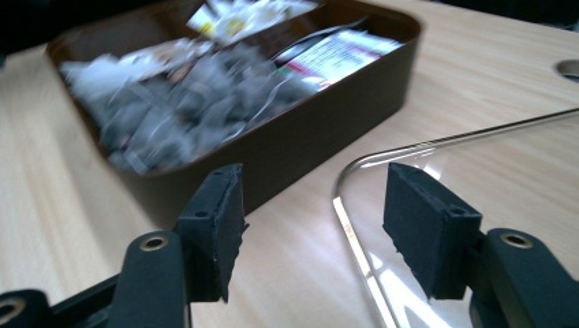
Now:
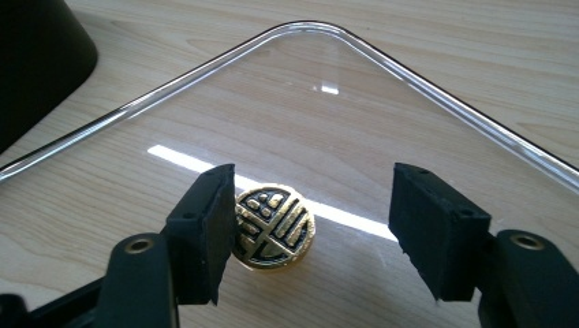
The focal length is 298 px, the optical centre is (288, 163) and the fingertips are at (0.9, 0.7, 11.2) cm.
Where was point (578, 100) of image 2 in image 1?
out of view
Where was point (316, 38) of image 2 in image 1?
out of view
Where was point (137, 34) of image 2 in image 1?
[438, 85]
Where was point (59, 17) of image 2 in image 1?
[402, 66]
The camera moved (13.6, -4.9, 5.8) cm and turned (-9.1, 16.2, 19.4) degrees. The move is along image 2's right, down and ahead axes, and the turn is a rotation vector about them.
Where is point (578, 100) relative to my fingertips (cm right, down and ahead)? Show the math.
Same point in image 1: out of view, so can't triangulate
Estimated depth ≈ 16.6 cm
Right of the camera = (x - centre x) · depth / focal length = (578 - 288) · 16.6 / 298 = 16.2 cm
Down from the camera = (y - centre y) · depth / focal length = (100 - 163) · 16.6 / 298 = -3.5 cm
Offset = (right, down, depth) - fingertips = (16.2, -3.5, 16.6) - (0.9, 0.7, 11.2) = (15.3, -4.2, 5.4) cm
Between the fingers? no
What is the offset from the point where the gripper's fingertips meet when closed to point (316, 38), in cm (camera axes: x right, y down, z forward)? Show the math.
Same point in image 1: out of view, so can't triangulate
Estimated depth ≈ 21.0 cm
Right of the camera = (x - centre x) · depth / focal length = (316 - 288) · 21.0 / 298 = 2.0 cm
Down from the camera = (y - centre y) · depth / focal length = (38 - 163) · 21.0 / 298 = -8.8 cm
Offset = (right, down, depth) - fingertips = (2.0, -8.8, 21.0) - (0.9, 0.7, 11.2) = (1.1, -9.5, 9.8) cm
Between the fingers? no
